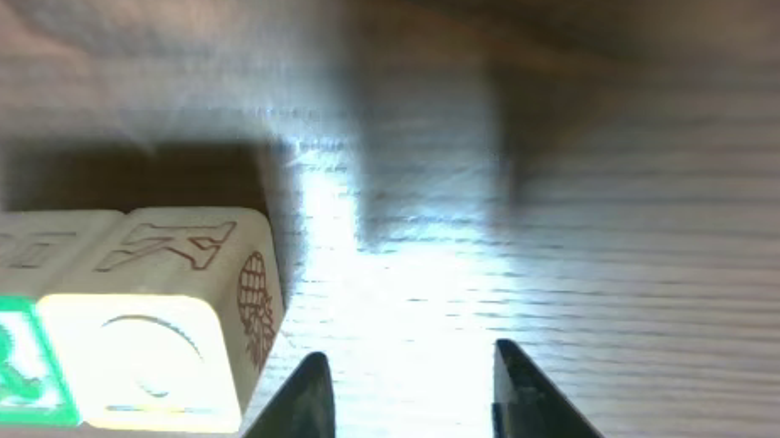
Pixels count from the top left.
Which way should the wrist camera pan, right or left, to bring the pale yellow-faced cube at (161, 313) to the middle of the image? Left.
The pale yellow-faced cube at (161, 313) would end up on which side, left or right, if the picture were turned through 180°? Right.
